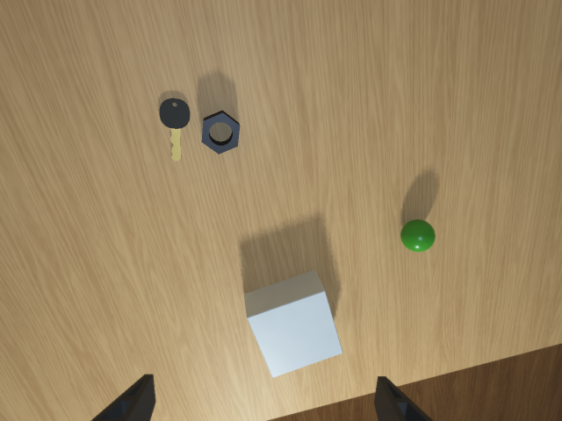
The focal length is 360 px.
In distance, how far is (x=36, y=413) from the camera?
431 mm

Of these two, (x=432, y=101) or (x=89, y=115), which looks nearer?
(x=89, y=115)

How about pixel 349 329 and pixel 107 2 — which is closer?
pixel 107 2

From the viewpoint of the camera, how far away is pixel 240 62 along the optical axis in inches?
12.46

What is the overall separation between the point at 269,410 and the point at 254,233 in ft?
0.89

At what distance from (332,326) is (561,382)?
7.745ft

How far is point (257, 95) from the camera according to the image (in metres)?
0.33

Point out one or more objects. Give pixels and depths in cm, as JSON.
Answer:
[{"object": "nut", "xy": [214, 143], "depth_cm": 32.5}, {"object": "key", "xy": [175, 122], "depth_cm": 32.4}, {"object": "ball", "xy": [417, 235], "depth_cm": 38.2}, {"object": "box", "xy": [292, 323], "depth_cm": 38.8}]

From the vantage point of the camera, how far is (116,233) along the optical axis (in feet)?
1.18

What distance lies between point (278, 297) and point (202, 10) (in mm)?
280

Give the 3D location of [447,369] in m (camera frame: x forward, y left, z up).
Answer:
(0.524, -0.240, -0.230)

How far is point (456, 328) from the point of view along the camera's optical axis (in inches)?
19.41

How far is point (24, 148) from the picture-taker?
0.32 meters

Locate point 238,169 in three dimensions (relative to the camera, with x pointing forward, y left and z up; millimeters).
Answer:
(354, 42, 40)

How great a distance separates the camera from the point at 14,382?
0.41m

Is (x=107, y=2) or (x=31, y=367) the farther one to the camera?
(x=31, y=367)

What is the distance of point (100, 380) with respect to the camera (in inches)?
16.82

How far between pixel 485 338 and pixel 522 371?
185.0cm
